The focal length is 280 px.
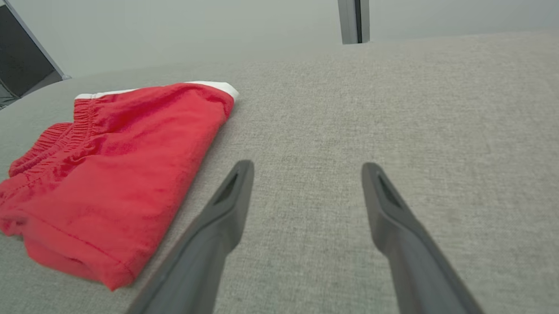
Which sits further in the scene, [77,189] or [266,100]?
[266,100]

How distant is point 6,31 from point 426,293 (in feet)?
6.997

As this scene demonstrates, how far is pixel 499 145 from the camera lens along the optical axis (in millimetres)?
162

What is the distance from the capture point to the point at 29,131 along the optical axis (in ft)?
1.274

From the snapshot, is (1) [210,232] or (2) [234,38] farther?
(2) [234,38]

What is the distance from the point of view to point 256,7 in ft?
2.086

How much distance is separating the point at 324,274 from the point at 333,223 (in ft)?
0.094

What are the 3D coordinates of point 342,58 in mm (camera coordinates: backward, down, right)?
(-317, -116, 73)

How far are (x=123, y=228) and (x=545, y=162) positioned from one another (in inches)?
9.78

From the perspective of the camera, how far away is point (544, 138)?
157 mm

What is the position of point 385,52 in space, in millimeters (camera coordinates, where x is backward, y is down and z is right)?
(-303, -120, 120)

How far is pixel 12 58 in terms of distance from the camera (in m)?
1.513

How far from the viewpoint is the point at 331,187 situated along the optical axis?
0.172 metres

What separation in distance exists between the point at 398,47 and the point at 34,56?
6.709 ft

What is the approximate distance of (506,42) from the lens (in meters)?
0.265

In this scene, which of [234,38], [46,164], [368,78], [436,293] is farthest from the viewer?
[234,38]

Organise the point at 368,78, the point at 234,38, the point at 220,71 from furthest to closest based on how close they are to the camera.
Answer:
the point at 234,38 > the point at 220,71 > the point at 368,78

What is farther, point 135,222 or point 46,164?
point 46,164

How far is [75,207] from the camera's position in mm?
170

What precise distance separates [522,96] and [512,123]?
0.125 ft

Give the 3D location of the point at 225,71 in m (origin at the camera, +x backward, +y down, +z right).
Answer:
(-0.368, -0.112, -0.069)

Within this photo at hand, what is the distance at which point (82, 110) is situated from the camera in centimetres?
25.0

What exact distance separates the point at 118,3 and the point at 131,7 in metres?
0.035
